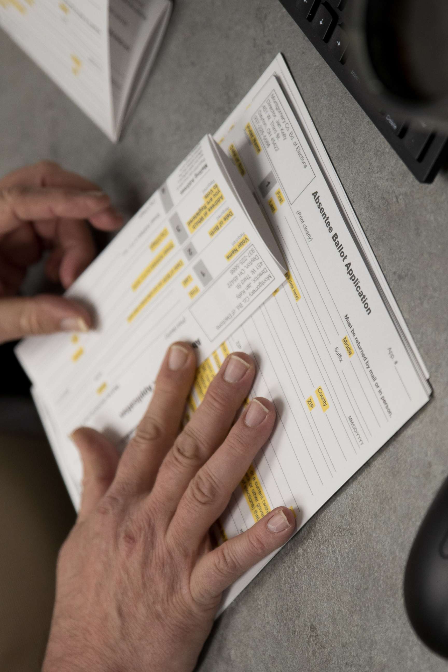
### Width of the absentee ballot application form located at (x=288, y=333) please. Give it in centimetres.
20.5cm

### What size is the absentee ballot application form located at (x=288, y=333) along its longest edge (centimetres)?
29.0cm

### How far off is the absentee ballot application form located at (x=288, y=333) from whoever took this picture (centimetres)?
39.4cm

